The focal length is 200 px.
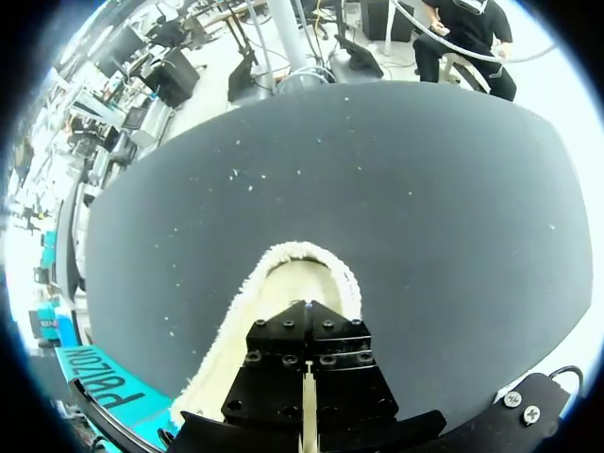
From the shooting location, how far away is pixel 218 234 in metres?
0.177

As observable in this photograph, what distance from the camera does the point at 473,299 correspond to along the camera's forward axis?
121mm

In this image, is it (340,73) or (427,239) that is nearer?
(427,239)

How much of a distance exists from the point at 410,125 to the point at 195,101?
2018mm

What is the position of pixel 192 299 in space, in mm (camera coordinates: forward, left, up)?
(171, 117, -69)

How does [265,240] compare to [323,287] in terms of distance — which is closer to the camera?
[323,287]

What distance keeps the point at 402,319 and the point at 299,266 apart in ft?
0.309

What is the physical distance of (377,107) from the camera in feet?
0.559

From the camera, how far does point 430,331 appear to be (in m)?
0.126

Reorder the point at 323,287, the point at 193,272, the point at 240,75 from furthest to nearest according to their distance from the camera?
1. the point at 240,75
2. the point at 193,272
3. the point at 323,287

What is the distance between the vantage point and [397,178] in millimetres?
154

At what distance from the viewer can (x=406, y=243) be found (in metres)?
0.143

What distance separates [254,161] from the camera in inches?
7.20

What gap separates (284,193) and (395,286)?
119 millimetres

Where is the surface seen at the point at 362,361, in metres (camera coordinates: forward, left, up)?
(0.065, -0.022, -0.051)

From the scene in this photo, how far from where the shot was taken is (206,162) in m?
0.198

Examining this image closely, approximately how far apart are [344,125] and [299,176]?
69mm

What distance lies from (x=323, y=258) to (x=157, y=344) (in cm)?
25.3

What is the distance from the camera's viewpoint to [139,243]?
0.674ft

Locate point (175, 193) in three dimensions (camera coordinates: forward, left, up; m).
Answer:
(0.201, 0.162, 0.046)

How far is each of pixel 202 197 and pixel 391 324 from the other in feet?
0.704

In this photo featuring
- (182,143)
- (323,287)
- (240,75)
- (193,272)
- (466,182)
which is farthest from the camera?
(240,75)

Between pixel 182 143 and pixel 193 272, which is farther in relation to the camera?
pixel 182 143
